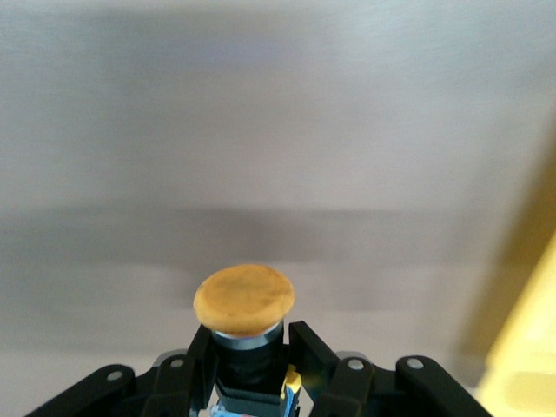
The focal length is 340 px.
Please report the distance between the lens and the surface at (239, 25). ~0.157 metres.
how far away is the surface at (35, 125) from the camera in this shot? ~0.181 metres.
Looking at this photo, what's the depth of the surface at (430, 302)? ~0.236 metres.
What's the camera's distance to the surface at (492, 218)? ~0.202 metres.
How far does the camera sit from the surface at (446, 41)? ~0.158 metres.
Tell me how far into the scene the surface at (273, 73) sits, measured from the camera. ~0.167 metres.
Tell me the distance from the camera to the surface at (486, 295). ~0.231 metres.
